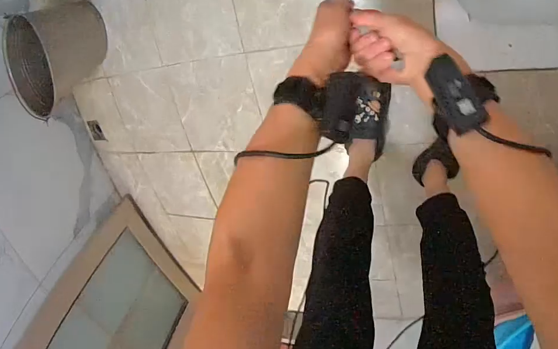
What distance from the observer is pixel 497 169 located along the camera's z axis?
264mm

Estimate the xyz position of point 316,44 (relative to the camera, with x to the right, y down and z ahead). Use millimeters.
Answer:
(40, -146, 391)

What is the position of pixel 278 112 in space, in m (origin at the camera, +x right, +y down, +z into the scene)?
(-0.002, -0.064, 0.378)

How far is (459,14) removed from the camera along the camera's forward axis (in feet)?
2.204

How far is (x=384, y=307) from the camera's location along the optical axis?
1416 millimetres

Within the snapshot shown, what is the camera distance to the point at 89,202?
130.7 centimetres

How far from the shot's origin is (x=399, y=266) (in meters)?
1.187

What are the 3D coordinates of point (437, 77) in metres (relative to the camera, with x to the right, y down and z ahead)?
(0.138, -0.085, 0.288)

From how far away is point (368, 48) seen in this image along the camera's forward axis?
1.203 feet

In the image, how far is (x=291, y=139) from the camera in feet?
1.208

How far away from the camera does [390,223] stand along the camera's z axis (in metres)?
1.081

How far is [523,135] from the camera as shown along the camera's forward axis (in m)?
0.761
